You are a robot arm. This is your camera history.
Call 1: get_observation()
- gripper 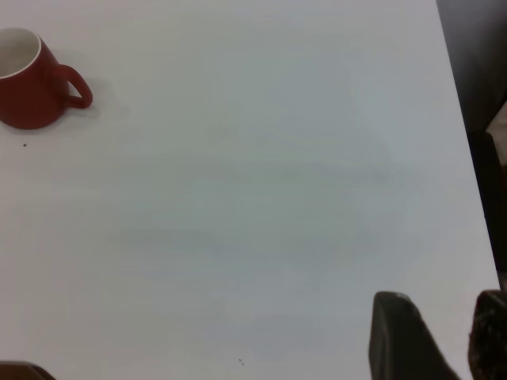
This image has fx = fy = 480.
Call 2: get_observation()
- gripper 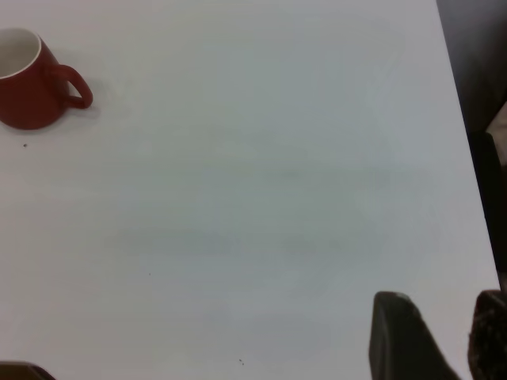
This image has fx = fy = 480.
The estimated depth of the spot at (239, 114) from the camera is 58.7 cm.
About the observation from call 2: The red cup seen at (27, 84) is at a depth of 51.2 cm.
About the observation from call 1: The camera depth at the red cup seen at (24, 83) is 50.8 cm.
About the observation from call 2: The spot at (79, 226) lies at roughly 51.9 cm from the camera.
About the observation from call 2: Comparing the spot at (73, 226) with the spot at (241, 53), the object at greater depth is the spot at (241, 53).
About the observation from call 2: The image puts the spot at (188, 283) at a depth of 48.5 cm.
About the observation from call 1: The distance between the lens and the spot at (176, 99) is 60.1 cm.
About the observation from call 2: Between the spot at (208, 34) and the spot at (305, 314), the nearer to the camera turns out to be the spot at (305, 314).
